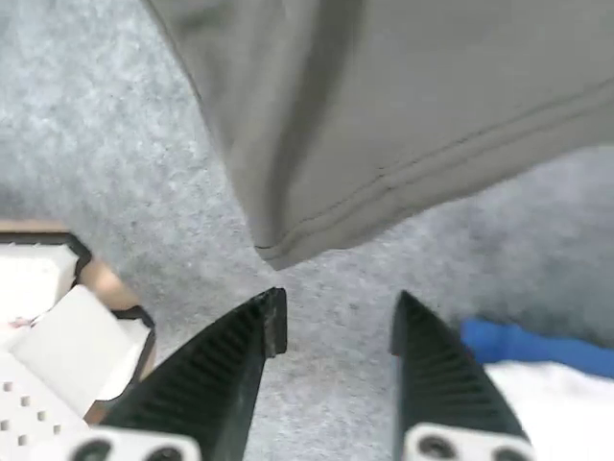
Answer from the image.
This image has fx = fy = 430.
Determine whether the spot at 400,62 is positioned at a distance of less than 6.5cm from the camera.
Nope
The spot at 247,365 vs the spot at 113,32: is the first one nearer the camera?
Yep
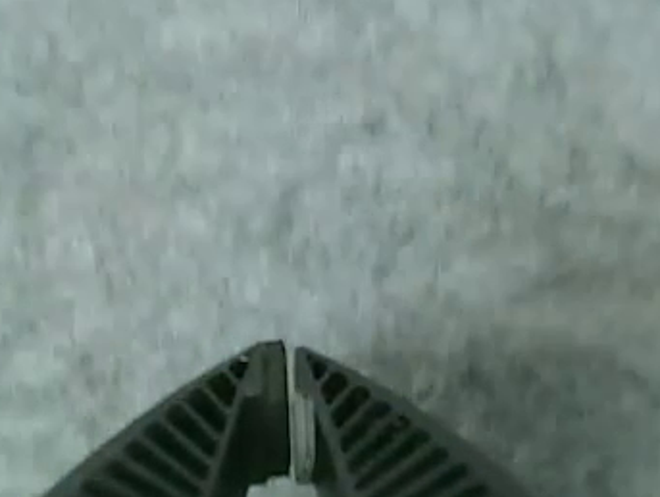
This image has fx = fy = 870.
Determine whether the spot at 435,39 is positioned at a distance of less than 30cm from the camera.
Yep
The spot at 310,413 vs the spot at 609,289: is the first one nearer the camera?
Yep
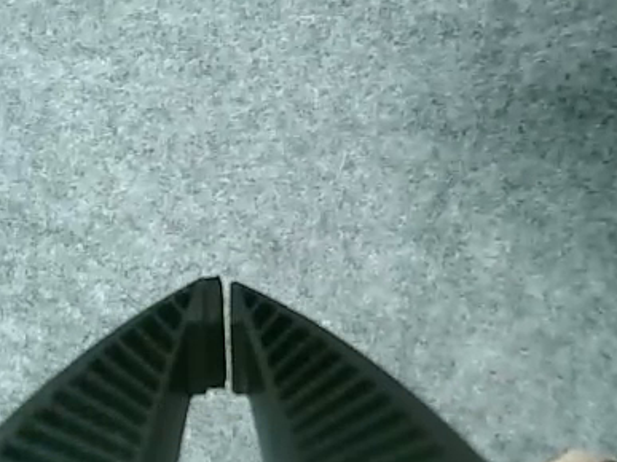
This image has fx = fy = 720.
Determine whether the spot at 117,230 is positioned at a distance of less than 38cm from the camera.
Yep
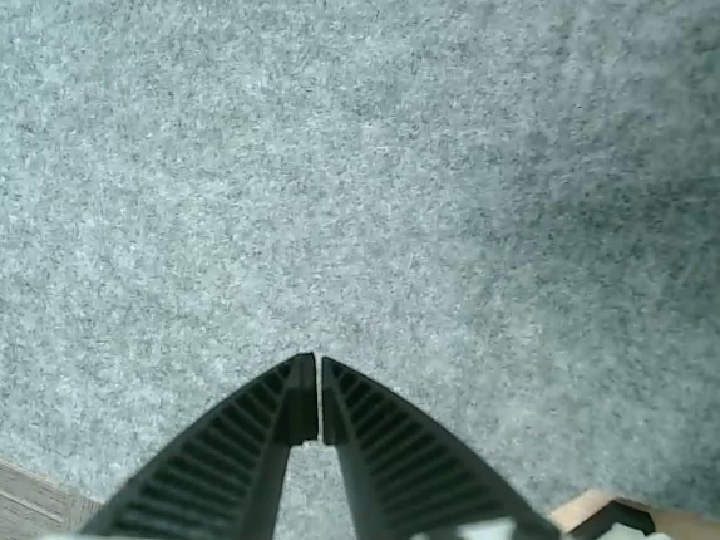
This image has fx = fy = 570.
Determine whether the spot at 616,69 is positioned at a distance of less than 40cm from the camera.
Yep
